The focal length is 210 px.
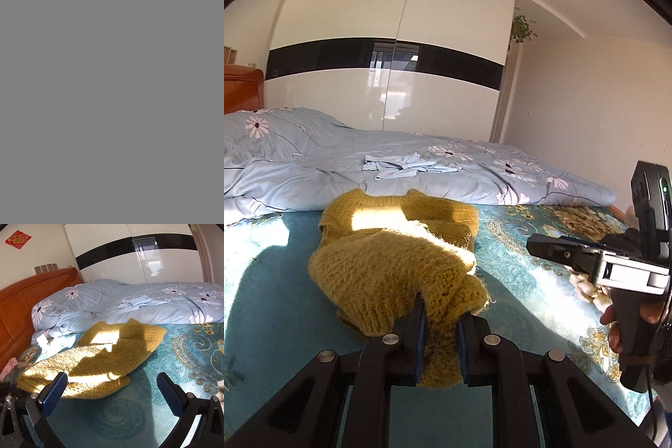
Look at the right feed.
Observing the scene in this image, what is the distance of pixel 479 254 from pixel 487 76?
191.4 cm

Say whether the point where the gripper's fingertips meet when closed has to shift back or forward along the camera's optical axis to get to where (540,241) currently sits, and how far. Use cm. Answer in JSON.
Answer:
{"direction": "forward", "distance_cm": 3.0}

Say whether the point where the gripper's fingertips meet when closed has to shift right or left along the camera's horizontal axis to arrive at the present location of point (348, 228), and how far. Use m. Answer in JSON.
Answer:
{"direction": "left", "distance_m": 0.169}

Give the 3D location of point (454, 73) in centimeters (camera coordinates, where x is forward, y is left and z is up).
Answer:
(151.4, -7.5, 132.1)

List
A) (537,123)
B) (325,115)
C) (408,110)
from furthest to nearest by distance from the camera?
(537,123) → (408,110) → (325,115)

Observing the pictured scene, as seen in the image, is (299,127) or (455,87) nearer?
(299,127)

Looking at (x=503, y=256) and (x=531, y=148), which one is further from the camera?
(x=531, y=148)

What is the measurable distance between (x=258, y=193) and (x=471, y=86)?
1.858 m

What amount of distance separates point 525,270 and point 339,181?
0.451m

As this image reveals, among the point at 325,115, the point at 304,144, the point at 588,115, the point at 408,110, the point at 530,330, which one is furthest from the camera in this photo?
the point at 588,115

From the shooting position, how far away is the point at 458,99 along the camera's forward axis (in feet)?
5.447

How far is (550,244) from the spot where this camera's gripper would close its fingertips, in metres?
0.094

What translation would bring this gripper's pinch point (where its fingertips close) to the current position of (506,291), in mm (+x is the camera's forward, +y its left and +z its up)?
(197, -104, -62)

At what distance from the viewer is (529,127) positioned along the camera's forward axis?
2.829 metres

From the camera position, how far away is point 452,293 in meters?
0.104

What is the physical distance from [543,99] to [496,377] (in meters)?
3.312

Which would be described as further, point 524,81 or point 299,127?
point 524,81

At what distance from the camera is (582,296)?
1.075 feet

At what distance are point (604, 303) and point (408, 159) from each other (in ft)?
2.084

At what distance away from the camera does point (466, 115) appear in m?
1.764

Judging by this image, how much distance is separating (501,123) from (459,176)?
3.283 m

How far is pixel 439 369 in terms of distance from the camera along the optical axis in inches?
3.75

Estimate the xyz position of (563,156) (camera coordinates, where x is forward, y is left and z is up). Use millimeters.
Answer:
(2347, -1479, 886)

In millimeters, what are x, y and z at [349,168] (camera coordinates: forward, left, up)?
(604, 307, 183)

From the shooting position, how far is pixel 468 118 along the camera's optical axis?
178.7 cm

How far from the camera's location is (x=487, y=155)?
1.102m

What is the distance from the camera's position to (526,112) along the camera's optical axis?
2.810m
